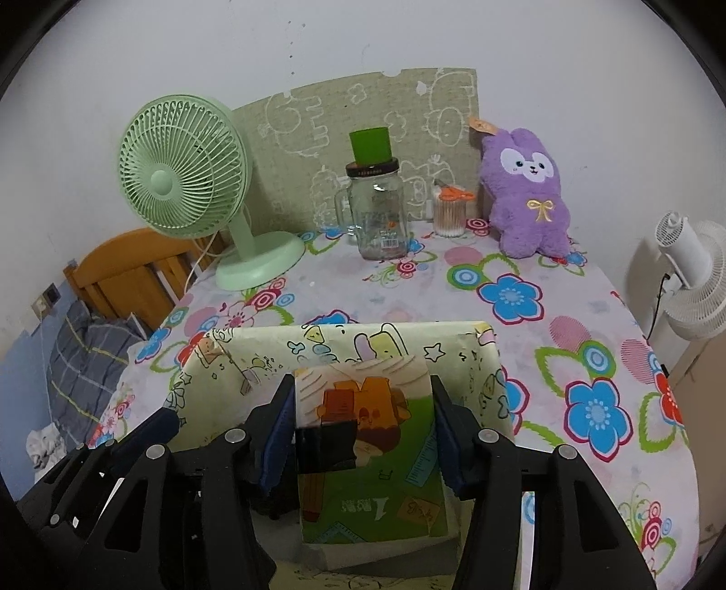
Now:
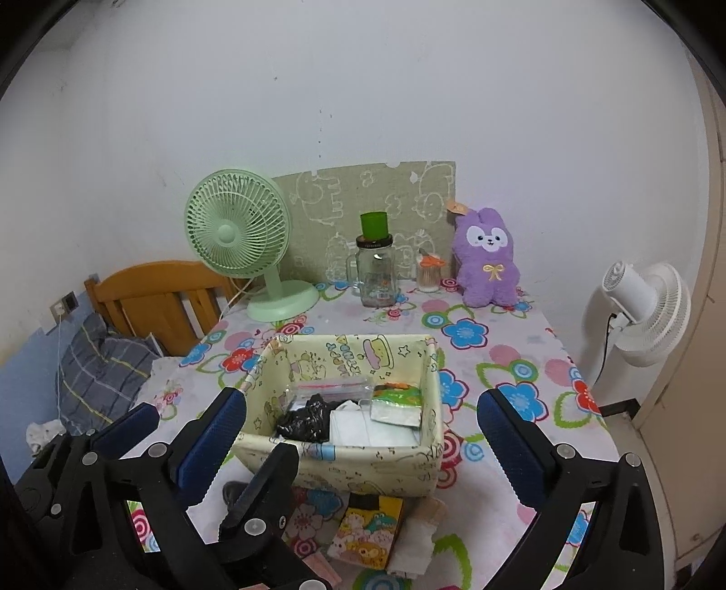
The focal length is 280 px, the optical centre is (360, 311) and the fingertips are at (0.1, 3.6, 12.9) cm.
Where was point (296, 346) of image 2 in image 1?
[241, 346]
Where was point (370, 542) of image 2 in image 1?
out of view
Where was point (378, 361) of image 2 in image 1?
[386, 368]
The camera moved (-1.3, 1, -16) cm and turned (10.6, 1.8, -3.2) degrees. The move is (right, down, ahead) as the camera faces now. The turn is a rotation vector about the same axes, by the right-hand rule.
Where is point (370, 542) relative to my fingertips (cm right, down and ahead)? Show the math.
Same point in image 1: out of view, so can't triangulate
Estimated depth ~ 17.6 cm
Right of the camera ~ 0.8 cm
Down from the camera ~ 19.5 cm
Offset = (right, down, depth) - fingertips = (0.8, 19.5, 17.6) - (0.1, 3.6, 12.9) = (0.7, 15.9, 4.7) cm
Is that point where the fingertips would close? no
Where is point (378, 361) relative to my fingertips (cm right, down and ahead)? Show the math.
Same point in image 1: (386, 368)
Lens distortion: small
With the camera's turn undone = (386, 368) rotated by (-10.6, -1.8, 3.2) degrees = (373, 426)
Disparity in y = 426 - 361 = 65 px
Pixels from centre = 426 - 311 = 115 px
Depth = (focal length * move down - pixels from centre * move ahead) / disparity = (280 * 1 - 115 * (-16)) / 65 = (280 - (-1840)) / 65 = 2120 / 65 = 32.6 cm
Right of the camera ~ 2.0 cm
Down from the camera ~ 6.0 cm
Offset = (right, down, depth) - fingertips = (2.0, 6.0, 32.6) - (0.1, 3.6, 12.9) = (1.9, 2.4, 19.7) cm
Is that point where the fingertips would close? no
